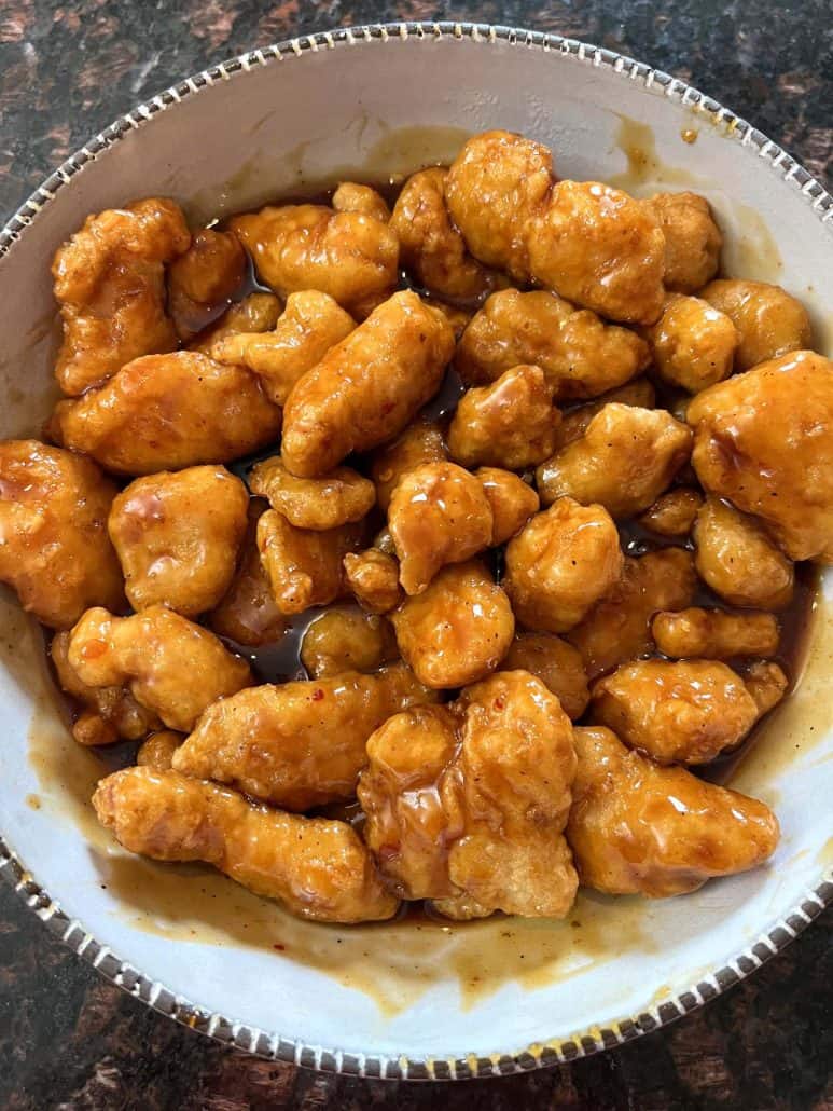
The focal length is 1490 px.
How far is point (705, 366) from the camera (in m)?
0.41
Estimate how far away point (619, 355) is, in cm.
40.6
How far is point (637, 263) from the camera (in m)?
0.40
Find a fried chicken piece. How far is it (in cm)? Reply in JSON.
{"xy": [246, 844], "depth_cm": 38.6}
